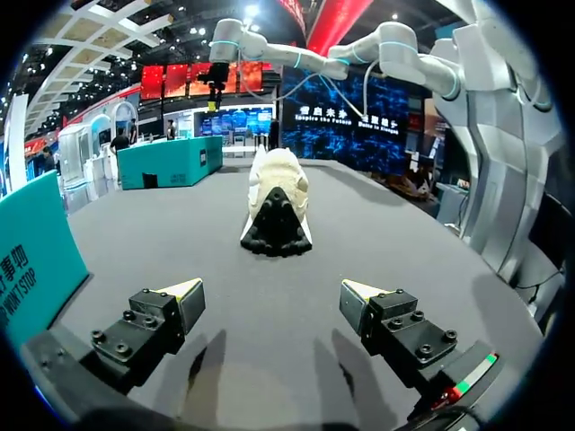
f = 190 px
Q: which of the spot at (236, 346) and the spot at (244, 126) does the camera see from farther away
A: The spot at (244, 126)
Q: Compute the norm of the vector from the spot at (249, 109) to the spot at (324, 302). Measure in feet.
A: 17.9 feet
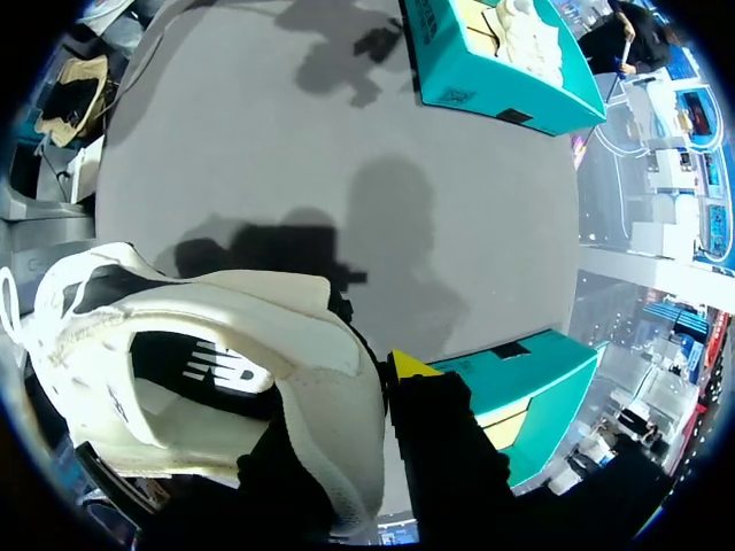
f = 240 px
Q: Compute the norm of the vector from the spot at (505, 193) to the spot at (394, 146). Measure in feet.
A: 0.6 feet
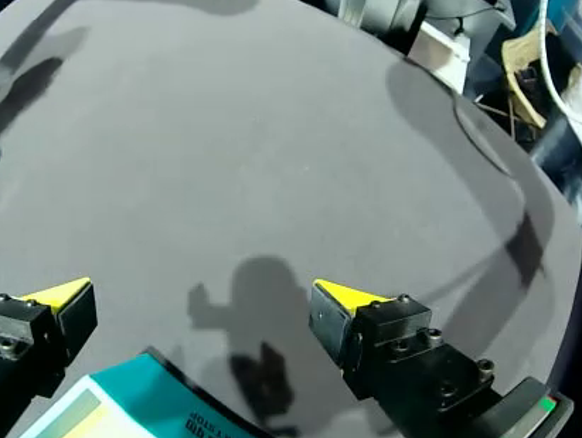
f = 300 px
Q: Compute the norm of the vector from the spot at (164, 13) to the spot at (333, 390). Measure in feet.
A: 2.2 feet
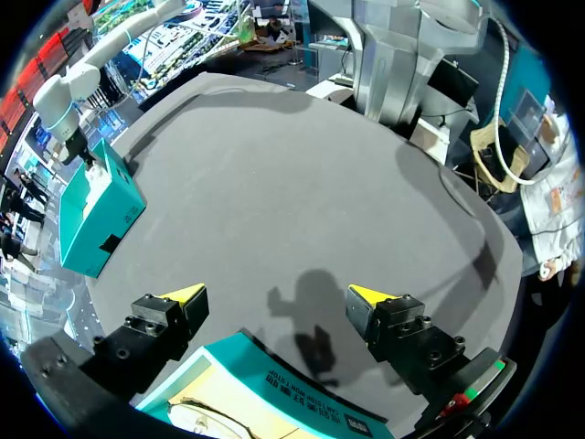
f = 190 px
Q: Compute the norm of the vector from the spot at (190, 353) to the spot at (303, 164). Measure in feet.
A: 1.6 feet
